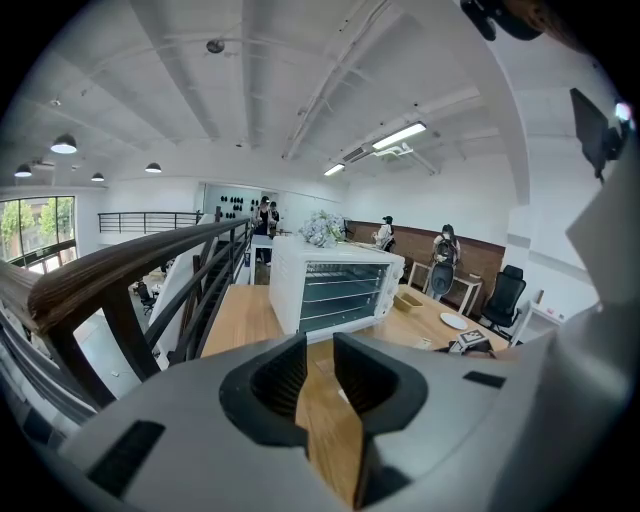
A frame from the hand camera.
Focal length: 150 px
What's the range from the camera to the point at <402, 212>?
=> approx. 3.90 m
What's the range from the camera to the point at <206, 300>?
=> approx. 0.76 m
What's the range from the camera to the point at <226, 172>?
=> approx. 4.90 m
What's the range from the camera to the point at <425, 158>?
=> approx. 2.90 m
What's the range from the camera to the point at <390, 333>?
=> approx. 0.52 m
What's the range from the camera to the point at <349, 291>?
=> approx. 0.46 m
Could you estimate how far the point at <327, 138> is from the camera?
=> approx. 3.64 m
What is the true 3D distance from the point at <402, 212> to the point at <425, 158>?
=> approx. 1.58 m
